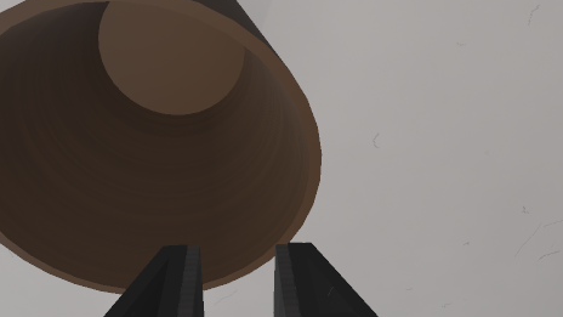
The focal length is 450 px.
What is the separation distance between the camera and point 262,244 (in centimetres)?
13.0

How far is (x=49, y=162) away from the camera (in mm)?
137

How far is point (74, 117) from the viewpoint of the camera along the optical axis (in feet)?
0.506

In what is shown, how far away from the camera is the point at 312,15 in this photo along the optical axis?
18.1cm

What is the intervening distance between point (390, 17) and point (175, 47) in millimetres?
87

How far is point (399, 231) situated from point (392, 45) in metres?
0.109

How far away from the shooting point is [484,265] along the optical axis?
27.7cm

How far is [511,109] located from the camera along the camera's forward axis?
0.216 metres

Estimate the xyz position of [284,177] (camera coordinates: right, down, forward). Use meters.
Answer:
(0.001, 0.006, 0.131)

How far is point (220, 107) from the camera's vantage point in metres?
0.190

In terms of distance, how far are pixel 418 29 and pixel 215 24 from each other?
123 millimetres

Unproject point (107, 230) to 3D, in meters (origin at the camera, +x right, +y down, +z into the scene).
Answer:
(-0.057, 0.023, 0.142)

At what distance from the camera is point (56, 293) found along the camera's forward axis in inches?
10.11
